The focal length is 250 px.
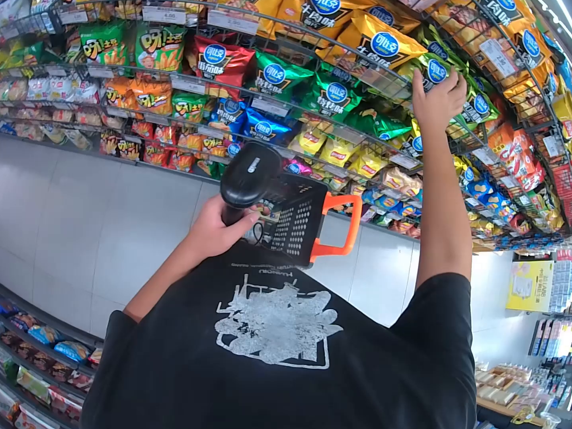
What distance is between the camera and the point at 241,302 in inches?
13.00

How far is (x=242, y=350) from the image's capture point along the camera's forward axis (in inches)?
9.17

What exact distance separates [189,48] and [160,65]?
0.397 feet

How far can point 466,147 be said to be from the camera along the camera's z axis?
0.63m

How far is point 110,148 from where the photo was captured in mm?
1082

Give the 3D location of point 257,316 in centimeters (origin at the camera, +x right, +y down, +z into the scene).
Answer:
(-3.8, 13.7, 30.8)

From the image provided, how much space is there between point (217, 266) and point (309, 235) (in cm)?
69.6

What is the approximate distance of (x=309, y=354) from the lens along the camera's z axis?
24.6 cm

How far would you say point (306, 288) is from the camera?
40.0 cm

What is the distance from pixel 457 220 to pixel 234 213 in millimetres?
361

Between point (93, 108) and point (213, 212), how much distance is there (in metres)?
0.86

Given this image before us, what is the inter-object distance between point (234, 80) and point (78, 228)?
1416mm

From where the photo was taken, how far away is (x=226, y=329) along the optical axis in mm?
259

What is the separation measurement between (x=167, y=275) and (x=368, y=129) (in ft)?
2.01

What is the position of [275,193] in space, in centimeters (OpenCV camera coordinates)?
(-6.4, -12.4, 142.2)

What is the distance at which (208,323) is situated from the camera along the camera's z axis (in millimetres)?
265

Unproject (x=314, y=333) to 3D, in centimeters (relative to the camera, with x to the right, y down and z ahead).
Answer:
(3.7, 15.0, 28.2)

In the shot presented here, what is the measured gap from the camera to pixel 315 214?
1104 mm

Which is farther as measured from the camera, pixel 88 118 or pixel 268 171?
pixel 88 118
